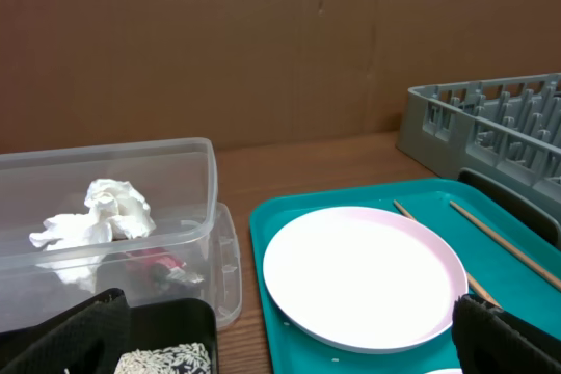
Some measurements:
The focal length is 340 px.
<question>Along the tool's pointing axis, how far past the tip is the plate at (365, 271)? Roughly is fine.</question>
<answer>approximately 193 mm</answer>
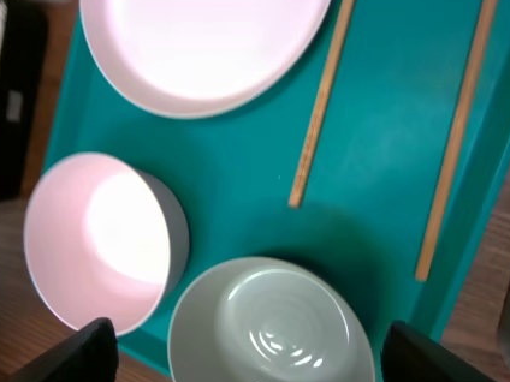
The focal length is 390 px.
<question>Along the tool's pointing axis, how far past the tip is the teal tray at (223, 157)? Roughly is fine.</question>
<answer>approximately 184 mm</answer>
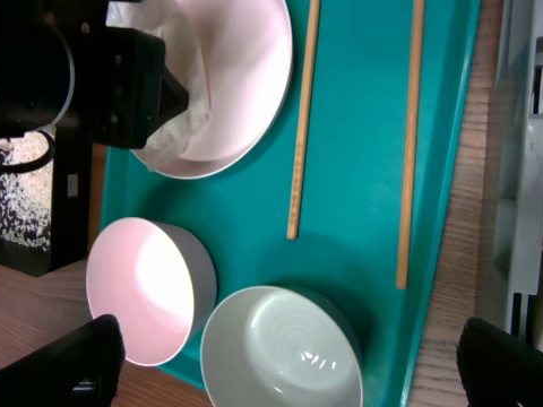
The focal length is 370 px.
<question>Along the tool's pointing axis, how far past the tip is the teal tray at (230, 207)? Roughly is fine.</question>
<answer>approximately 206 mm</answer>
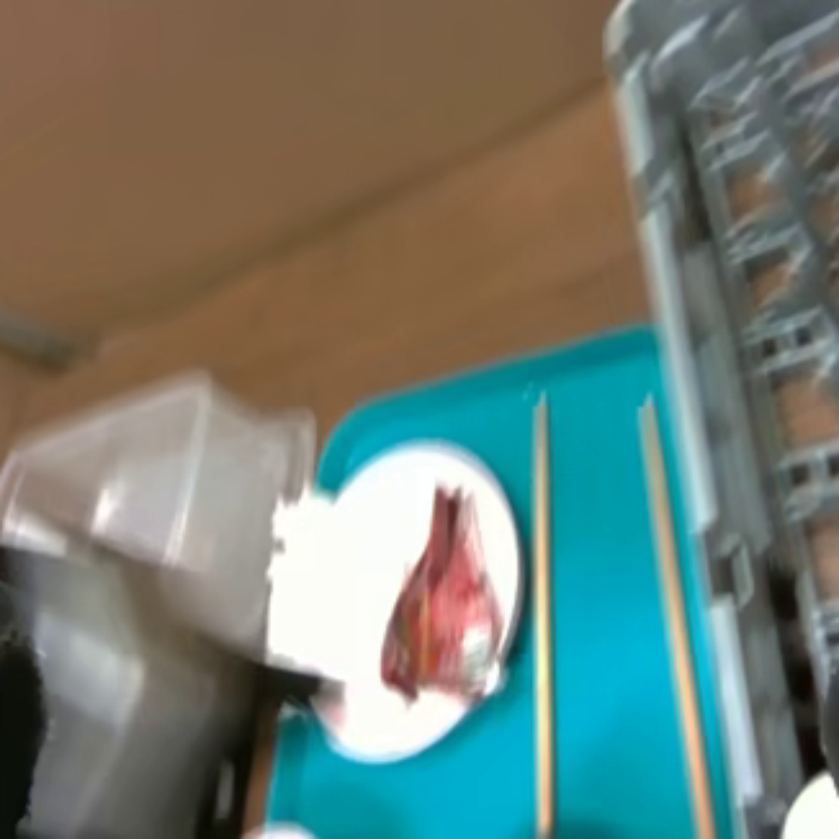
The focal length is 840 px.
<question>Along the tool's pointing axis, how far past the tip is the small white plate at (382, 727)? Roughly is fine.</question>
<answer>approximately 287 mm</answer>
